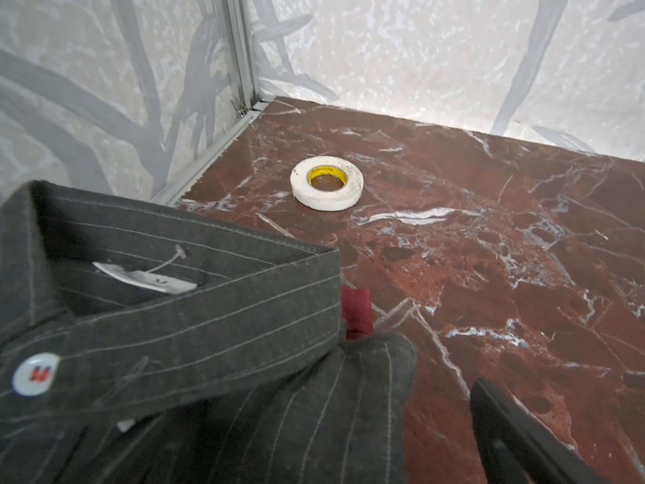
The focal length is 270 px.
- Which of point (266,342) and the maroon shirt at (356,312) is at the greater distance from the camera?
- the maroon shirt at (356,312)
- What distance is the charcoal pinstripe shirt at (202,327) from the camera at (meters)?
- about 0.093 m
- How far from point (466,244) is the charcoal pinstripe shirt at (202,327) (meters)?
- about 0.220 m
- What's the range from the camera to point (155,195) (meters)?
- about 0.341 m
